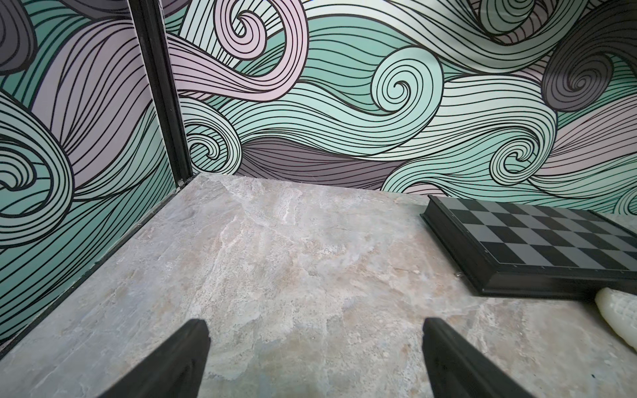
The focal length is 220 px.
how far ahead along the gripper direction is the black-and-grey folding chessboard at x=525, y=250
(in mm) No need to be exact.

171

Give me the side offset to the black-and-grey folding chessboard at x=525, y=250, measured from the fingertips. (in mm) No need to be exact.

right by 276

